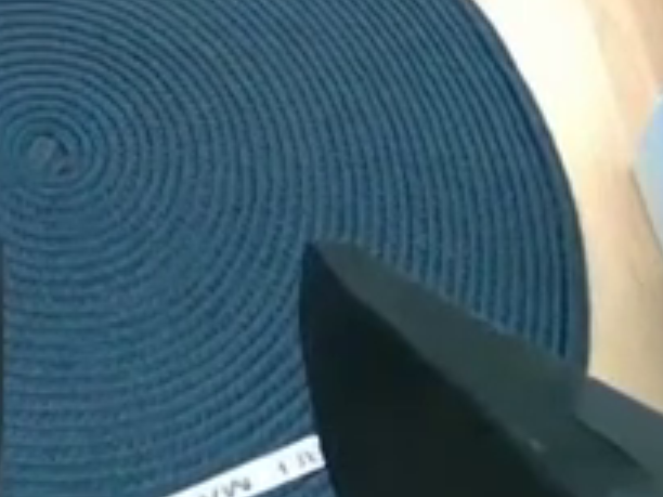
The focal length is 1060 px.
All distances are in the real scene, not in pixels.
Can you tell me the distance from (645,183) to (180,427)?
20.5 cm

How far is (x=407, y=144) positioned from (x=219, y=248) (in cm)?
9.1

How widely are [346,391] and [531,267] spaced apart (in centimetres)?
31.6

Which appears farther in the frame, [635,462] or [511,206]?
[511,206]

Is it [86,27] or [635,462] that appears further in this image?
[86,27]

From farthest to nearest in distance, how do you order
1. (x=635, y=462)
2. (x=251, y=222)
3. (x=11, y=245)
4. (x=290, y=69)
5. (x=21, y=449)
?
(x=290, y=69), (x=251, y=222), (x=11, y=245), (x=21, y=449), (x=635, y=462)

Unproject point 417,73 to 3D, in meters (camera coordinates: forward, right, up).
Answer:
(0.425, 0.032, 0.069)

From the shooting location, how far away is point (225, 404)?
339mm

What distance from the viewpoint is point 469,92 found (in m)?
0.430

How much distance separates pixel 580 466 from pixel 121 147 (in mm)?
310

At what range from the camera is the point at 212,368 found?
342 millimetres

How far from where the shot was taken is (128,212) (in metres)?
0.354

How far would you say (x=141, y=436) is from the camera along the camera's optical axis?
32.4 cm

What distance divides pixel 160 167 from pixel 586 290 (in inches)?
6.24

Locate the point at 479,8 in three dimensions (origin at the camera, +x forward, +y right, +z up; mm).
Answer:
(449, 58, 99)

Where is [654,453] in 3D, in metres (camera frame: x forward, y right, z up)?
(0.072, 0.019, -0.012)

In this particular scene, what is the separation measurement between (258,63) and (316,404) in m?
0.309

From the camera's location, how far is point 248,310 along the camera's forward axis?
35.6 cm

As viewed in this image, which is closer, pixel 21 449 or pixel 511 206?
pixel 21 449

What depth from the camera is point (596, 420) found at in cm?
7.5

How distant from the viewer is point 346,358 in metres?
0.097

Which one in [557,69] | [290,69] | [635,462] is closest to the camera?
[635,462]

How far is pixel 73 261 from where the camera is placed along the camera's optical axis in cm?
33.8
